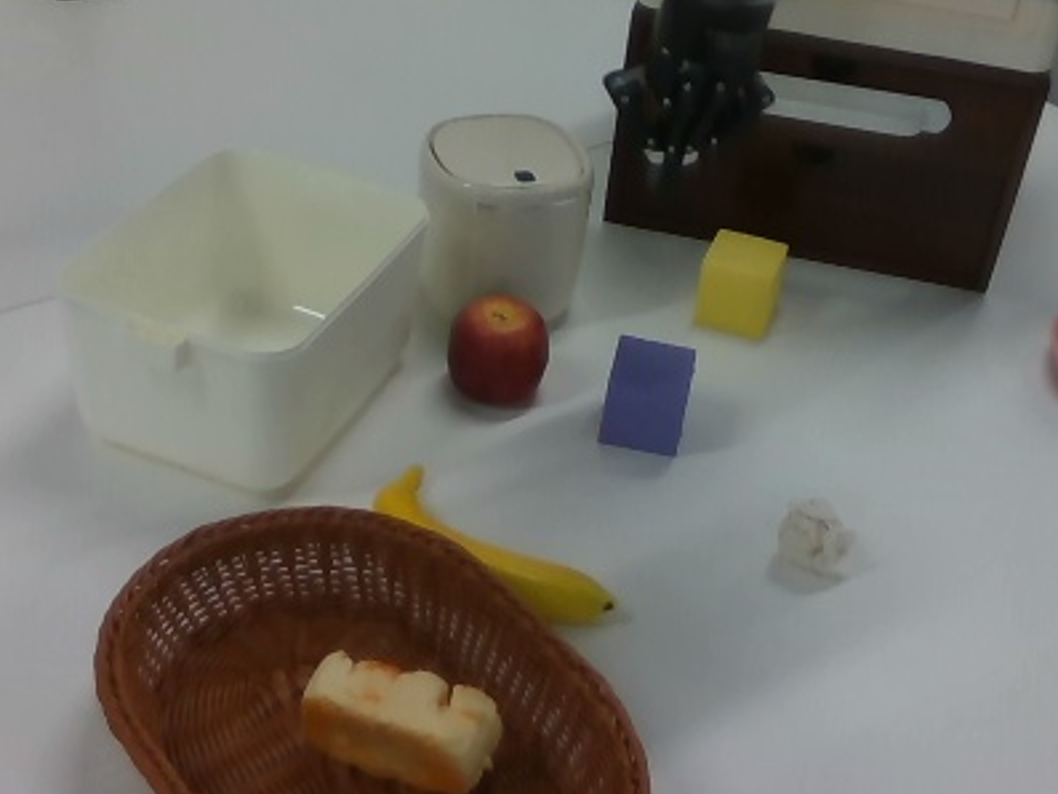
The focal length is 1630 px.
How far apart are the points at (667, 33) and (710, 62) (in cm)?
3.5
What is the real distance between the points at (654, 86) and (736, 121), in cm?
7.6
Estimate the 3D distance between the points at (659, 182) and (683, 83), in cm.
9.3
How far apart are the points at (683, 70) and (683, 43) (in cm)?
3.5
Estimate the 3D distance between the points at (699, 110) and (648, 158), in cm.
5.6
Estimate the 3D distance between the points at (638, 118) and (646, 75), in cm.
3.3
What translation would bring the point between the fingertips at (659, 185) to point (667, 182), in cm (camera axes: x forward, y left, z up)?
-0.7, -0.5, 0.1
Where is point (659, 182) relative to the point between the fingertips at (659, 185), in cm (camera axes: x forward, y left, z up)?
-1.8, 0.1, 0.1
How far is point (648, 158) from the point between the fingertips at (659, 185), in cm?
2.9
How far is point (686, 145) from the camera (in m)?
1.16
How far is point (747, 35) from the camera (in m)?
1.07
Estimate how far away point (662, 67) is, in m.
1.11
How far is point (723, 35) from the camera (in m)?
1.07
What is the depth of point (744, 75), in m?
1.13
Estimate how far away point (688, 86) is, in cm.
111.2
